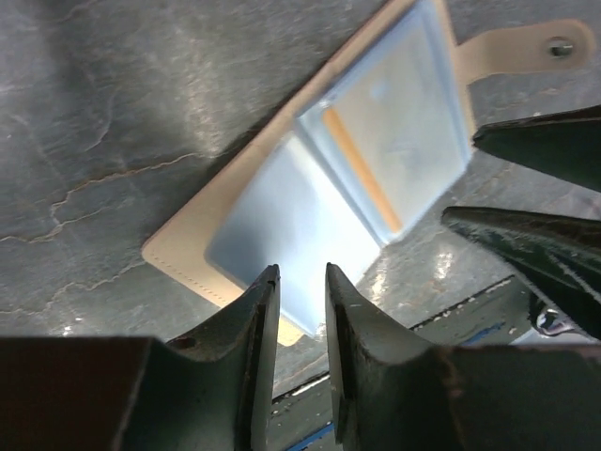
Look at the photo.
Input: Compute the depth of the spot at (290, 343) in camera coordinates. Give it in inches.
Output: 8.1
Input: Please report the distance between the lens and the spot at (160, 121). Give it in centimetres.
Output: 11.9
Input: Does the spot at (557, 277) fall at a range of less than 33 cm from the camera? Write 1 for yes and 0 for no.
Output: 1
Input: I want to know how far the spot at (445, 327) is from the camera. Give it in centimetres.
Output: 30.9
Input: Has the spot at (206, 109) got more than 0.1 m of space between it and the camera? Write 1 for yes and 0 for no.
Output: 1
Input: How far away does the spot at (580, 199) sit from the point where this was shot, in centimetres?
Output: 35.0
